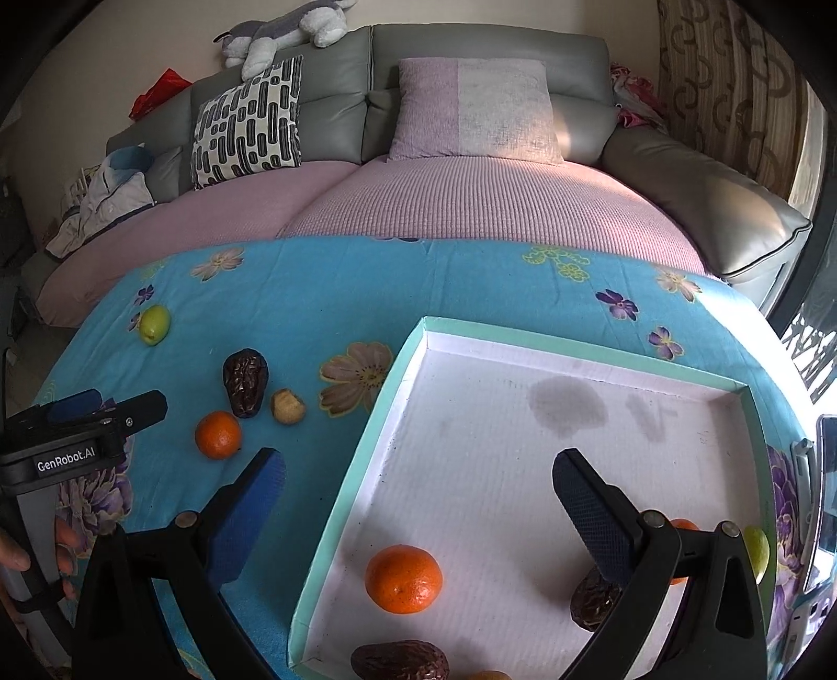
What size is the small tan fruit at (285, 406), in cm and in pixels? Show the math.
Physical size: about 2.5 cm
Endpoints: (273, 394), (300, 421)
Apparent size = sqrt((300 - 273)^2 + (421 - 394)^2) = 38 px
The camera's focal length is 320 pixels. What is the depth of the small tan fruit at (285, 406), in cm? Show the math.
Depth = focal length * physical size / apparent size = 320 * 2.5 / 38 = 21.1 cm
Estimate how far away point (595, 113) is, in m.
0.624
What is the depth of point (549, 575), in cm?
13.3
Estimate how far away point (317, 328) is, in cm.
27.4
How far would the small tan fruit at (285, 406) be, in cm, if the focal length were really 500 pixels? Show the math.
Depth = focal length * physical size / apparent size = 500 * 2.5 / 38 = 32.9 cm
